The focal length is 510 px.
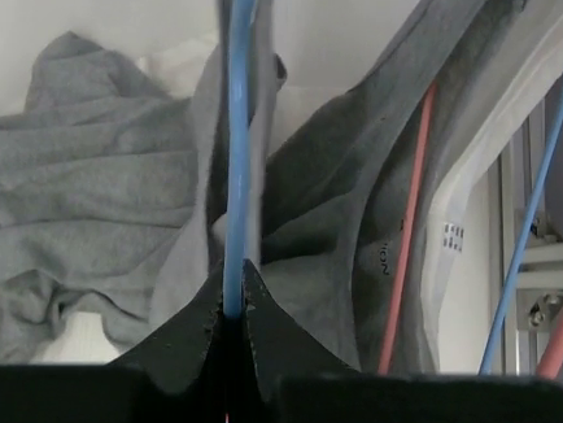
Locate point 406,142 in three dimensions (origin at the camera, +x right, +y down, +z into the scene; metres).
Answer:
(0.061, -0.034, 0.252)

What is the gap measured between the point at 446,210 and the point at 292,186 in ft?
0.415

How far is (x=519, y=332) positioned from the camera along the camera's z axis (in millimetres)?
513

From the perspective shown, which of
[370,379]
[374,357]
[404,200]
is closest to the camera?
[370,379]

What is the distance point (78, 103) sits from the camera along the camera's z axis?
462mm

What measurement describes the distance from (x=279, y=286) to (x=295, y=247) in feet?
0.103

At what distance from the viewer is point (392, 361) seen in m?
0.213

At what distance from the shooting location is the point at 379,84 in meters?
0.288

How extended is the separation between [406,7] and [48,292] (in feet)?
1.601

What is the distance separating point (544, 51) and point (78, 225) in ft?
1.165

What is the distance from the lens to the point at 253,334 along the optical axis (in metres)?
0.093

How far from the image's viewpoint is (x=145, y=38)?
0.519 meters

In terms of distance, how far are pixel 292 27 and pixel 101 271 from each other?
0.328 metres

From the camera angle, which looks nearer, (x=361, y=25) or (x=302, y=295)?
(x=302, y=295)

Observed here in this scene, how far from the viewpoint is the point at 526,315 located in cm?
50.7

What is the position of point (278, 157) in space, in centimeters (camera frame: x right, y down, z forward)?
(-0.3, -4.4, 41.2)

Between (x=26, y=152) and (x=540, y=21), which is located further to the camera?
(x=26, y=152)

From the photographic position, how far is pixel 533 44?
0.853 ft

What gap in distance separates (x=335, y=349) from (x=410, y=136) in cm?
10.7

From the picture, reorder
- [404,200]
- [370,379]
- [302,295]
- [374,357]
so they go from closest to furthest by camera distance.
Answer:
[370,379] < [374,357] < [404,200] < [302,295]

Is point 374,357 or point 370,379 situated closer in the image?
point 370,379

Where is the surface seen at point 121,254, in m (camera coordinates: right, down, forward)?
(-0.138, 0.037, 0.431)

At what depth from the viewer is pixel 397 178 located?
25.8cm
